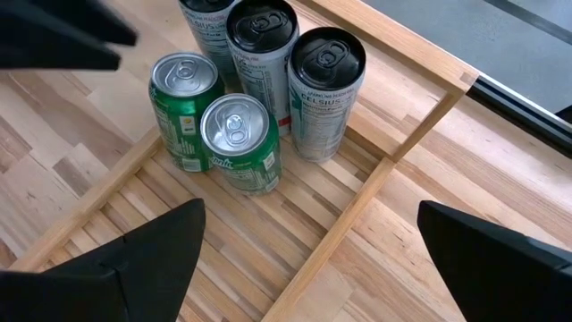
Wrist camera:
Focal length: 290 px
how far the cans seen at (234, 125) from gripper fingers
A) 13.5 centimeters
B) 26.1 centimeters
A
